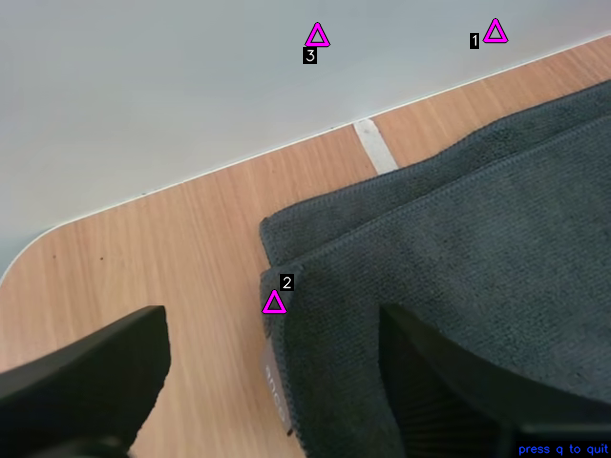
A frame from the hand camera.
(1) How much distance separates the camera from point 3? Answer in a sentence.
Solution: The camera is separated from point 3 by 0.142m.
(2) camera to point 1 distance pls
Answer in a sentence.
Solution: The distance from the camera to point 1 is 0.176m.
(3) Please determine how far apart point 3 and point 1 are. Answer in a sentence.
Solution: The distance of point 3 from point 1 is about 0.095m.
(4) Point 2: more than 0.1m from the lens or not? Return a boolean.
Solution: True
